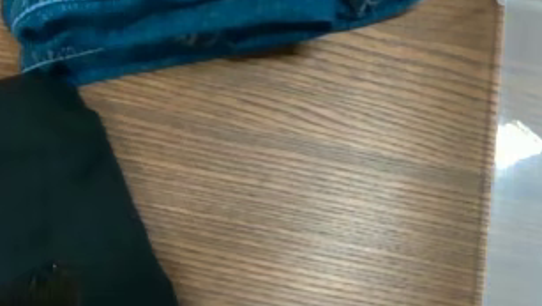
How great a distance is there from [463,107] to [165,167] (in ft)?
0.551

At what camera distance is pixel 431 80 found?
12.65 inches

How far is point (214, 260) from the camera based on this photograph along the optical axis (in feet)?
0.998

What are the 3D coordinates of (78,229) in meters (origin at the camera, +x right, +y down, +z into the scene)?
(-0.085, 0.033, 0.276)

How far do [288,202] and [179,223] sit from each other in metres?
0.057

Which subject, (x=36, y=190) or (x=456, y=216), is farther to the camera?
(x=456, y=216)

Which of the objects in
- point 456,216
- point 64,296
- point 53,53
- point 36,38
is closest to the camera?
point 64,296

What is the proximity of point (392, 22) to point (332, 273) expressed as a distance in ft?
0.479

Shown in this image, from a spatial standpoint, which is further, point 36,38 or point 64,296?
point 36,38

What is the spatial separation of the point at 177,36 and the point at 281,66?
0.229 feet

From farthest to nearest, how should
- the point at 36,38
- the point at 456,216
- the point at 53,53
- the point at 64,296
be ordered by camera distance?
the point at 456,216, the point at 53,53, the point at 36,38, the point at 64,296

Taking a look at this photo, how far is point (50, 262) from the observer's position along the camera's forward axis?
271mm

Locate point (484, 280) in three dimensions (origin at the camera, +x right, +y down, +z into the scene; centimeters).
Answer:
(11.4, 6.8, 30.1)

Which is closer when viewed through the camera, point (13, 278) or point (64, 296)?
point (64, 296)

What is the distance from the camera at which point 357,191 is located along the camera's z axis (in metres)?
0.310

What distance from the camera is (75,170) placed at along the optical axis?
284 millimetres

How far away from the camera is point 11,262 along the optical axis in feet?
0.886

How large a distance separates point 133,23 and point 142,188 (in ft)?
0.286

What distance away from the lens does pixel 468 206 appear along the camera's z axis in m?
0.308

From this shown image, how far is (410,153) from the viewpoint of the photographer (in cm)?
31.4

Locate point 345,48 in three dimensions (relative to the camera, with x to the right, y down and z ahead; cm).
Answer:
(4.3, -6.0, 32.4)

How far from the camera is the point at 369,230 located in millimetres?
306
